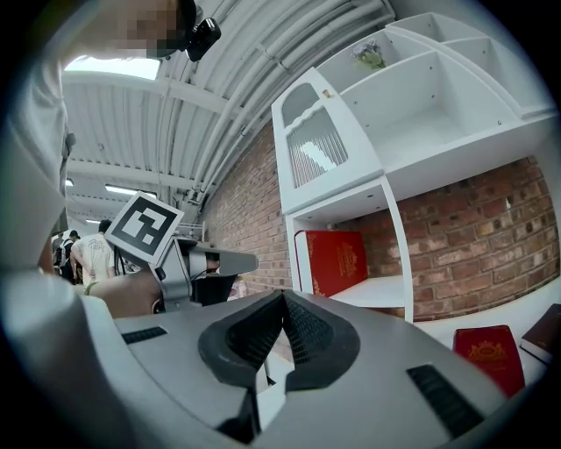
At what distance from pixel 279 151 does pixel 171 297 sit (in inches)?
20.85

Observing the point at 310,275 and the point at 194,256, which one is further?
the point at 310,275

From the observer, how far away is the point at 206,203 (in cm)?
297.1

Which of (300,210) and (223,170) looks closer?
(300,210)

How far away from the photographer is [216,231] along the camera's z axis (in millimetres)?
2015

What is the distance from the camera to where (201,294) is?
13.8cm

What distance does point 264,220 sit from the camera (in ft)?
3.500

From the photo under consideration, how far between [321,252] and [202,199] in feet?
9.651

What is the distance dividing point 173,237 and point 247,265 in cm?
9.2

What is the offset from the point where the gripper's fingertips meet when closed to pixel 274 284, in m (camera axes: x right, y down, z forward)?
(-0.047, 0.373, 0.788)

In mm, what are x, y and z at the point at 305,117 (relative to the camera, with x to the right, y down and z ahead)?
(81, -376, 387)

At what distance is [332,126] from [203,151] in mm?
2421

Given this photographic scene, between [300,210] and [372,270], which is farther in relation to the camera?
[372,270]

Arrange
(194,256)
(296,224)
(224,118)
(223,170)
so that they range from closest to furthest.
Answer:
(194,256), (296,224), (224,118), (223,170)

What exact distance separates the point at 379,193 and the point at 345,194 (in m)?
0.086

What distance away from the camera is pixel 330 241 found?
34.7 cm

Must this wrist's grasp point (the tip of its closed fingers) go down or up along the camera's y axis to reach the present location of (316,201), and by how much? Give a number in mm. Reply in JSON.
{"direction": "up", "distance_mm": 116}

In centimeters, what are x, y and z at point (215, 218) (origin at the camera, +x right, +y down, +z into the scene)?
(-118.3, -10.8, 218.1)

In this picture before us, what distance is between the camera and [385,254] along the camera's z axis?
435 mm

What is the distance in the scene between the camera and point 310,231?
0.318 metres

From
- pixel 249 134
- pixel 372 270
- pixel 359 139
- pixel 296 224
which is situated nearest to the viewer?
pixel 359 139

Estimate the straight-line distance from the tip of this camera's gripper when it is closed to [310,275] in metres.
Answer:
0.205

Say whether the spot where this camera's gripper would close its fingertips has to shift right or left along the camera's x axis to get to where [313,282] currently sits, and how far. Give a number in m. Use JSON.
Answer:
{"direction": "right", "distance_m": 0.078}

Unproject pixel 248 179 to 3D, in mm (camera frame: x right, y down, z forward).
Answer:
(-371, -501, 1384)

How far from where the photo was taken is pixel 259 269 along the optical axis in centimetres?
104.4

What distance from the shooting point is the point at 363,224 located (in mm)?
512

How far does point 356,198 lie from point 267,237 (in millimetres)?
789
